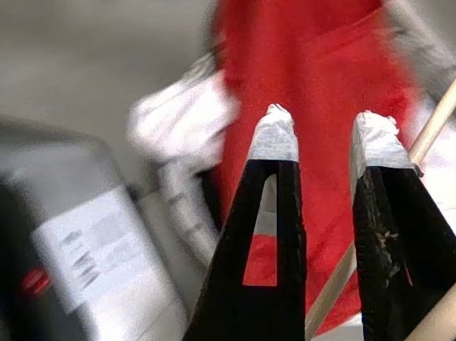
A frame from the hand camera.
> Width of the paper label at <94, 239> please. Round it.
The paper label at <94, 239>: about 0.11 meters.
